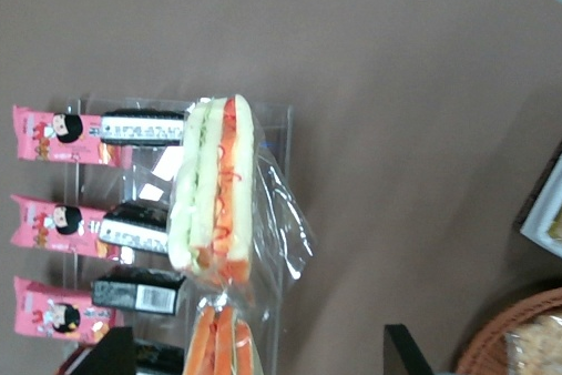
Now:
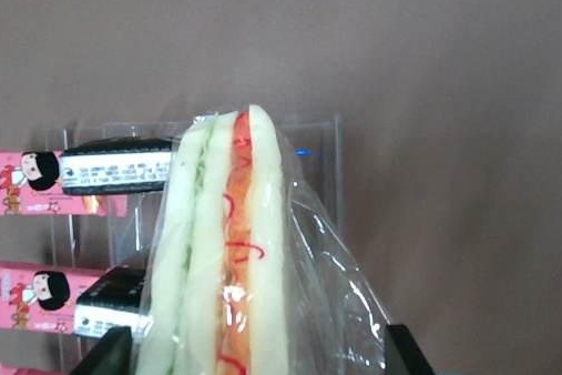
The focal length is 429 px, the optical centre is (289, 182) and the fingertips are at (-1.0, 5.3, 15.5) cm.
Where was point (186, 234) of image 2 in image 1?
[195, 166]
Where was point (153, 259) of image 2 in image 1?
[177, 178]
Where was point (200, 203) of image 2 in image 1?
[203, 150]
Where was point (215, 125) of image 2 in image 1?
[212, 105]
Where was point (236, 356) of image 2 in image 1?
[225, 225]
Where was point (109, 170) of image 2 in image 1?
[135, 129]
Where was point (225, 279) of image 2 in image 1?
[218, 190]
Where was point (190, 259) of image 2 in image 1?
[198, 179]
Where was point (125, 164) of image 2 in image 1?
[147, 126]
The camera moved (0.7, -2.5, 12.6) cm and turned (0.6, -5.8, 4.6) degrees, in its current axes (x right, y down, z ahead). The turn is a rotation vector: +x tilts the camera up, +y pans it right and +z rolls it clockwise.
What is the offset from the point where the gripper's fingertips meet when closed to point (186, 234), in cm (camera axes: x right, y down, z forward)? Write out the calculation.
In image 1: (195, 166)
Lens distortion: small
Corrected for the turn = (195, 166) rotated by (-0.6, 5.8, -4.6) degrees = (239, 176)
Parallax in y = 176 - 234 = -58 px
Pixels from centre = 176 - 182 = -6 px
Depth = (focal length × move down - pixels from centre × move ahead) / parallax = (429 × (-2.5) - (-6) × 12.6) / (-58) = (-1072.5 - (-75.6)) / (-58) = -996.9 / (-58) = 17.2 cm
Right of the camera = (x - centre x) × depth / focal length = (186 - 289) × 17.2 / 429 = -4.1 cm
Down from the camera = (y - centre y) × depth / focal length = (234 - 182) × 17.2 / 429 = 2.1 cm
From the fingertips = (right, down, depth) - fingertips = (-4.1, 2.1, 17.2) - (-1.0, 5.3, 15.5) = (-3.1, -3.2, 1.7) cm
Between the fingers? no
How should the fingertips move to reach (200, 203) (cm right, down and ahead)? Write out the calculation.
In image 1: (203, 150)
Lens distortion: small
Corrected for the turn = (203, 150) rotated by (-0.6, 5.8, -4.6) degrees = (245, 160)
Parallax in x = 245 - 200 = 45 px
Pixels from centre = 245 - 289 = -44 px
Depth = (focal length × move right - pixels from centre × move ahead) / parallax = (429 × 0.7 - (-44) × 12.6) / 45 = (300.3 - (-554.4)) / 45 = 854.7 / 45 = 19.0 cm
Right of the camera = (x - centre x) × depth / focal length = (200 - 289) × 19.0 / 429 = -3.9 cm
Down from the camera = (y - centre y) × depth / focal length = (203 - 182) × 19.0 / 429 = 0.9 cm
From the fingertips = (right, down, depth) - fingertips = (-3.9, 0.9, 19.0) - (-1.0, 5.3, 15.5) = (-2.9, -4.4, 3.5) cm
Between the fingers? no
